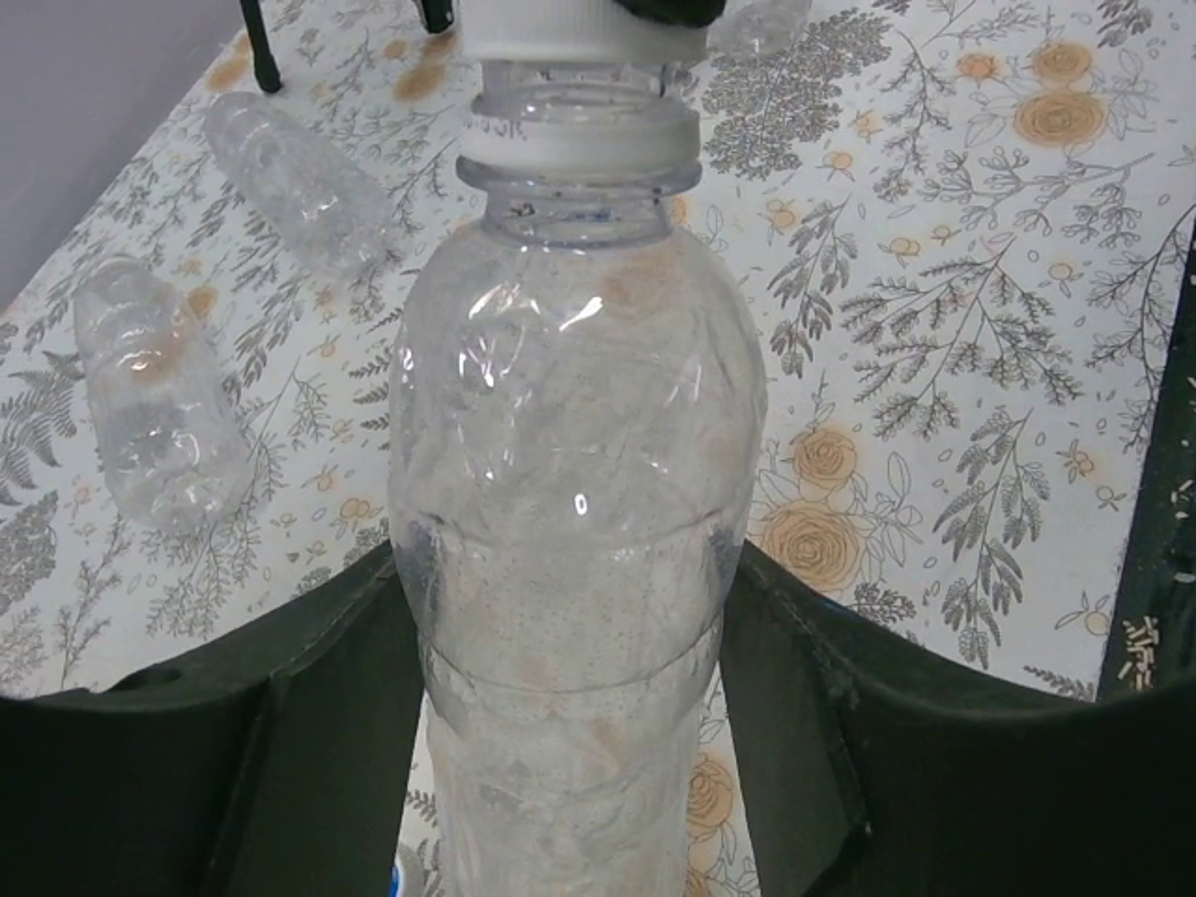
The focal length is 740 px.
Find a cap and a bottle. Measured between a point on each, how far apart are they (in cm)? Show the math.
Cap: pixel (499, 28), depth ≈ 8.1 cm
Bottle: pixel (172, 443), depth ≈ 42.1 cm
Offset across the image ≈ 23.2 cm
Depth offset = 42.1 − 8.1 = 34.0 cm
Total distance = √(offset across the image² + depth offset²) = √(23.2² + 34.0²) = 41.2 cm
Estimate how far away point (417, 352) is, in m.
0.101
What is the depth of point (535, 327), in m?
0.091
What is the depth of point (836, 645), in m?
0.087
